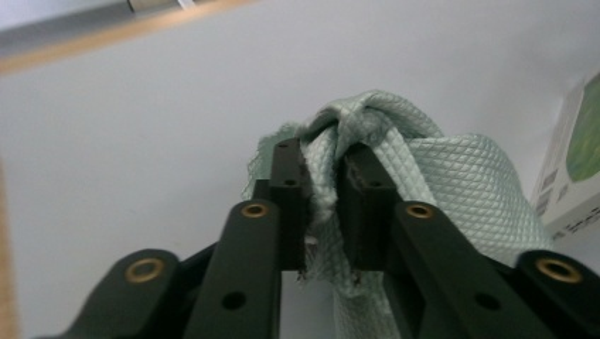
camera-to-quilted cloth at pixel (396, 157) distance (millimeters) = 120
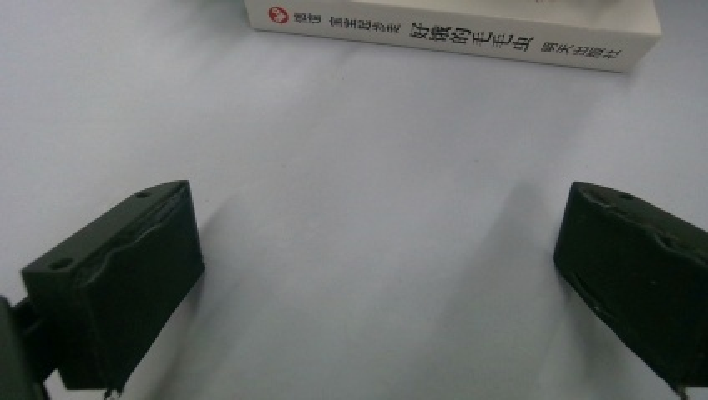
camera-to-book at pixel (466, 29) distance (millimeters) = 113
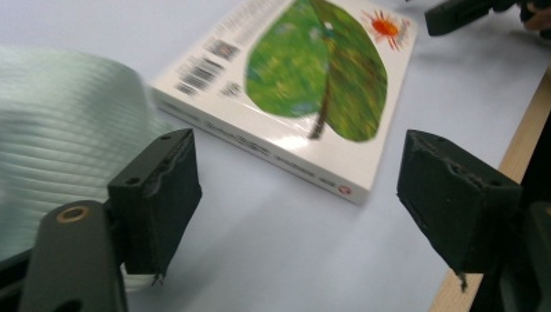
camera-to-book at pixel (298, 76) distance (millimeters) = 181
